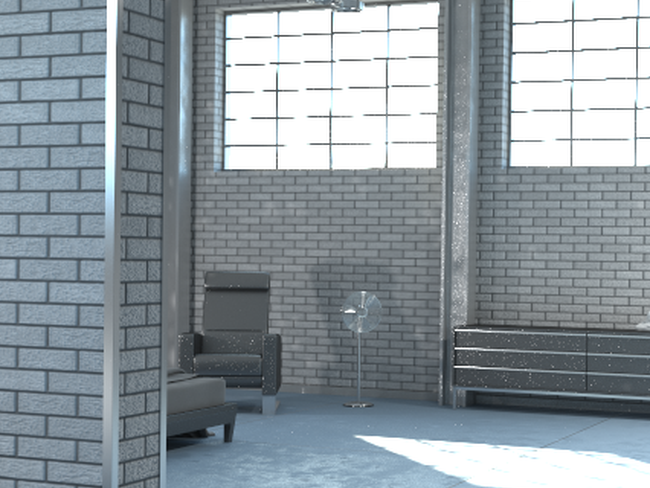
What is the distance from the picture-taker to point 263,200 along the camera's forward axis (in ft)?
40.6

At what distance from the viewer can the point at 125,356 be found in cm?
436

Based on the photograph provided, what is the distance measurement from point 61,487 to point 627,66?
786cm

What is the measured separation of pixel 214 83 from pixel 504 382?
13.2 feet

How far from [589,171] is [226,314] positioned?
3.21 meters

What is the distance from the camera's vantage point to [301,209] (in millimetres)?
12221

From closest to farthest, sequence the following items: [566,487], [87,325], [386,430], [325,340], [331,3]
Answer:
[87,325] → [566,487] → [386,430] → [331,3] → [325,340]

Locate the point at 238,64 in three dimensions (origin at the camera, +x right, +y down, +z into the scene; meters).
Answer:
(-0.79, -1.66, 12.73)

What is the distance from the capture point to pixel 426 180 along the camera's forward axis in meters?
11.7

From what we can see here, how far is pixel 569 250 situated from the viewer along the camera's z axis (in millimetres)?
11113

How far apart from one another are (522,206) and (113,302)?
291 inches

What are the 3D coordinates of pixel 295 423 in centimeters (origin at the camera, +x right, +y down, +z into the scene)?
(-22, 133, 1002)

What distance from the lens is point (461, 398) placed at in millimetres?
11289

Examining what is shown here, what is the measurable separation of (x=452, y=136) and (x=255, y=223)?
213cm

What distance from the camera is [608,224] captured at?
1098cm

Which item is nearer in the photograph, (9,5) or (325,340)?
(9,5)

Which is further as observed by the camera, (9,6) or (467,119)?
(467,119)

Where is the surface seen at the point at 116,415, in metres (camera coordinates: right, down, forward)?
(-0.65, 0.54, 4.31)

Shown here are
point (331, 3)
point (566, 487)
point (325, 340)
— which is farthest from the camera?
point (325, 340)

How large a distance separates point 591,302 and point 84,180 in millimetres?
7326

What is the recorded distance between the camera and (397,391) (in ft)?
38.6

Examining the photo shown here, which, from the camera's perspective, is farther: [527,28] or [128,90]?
[527,28]

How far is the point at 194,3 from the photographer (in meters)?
12.7
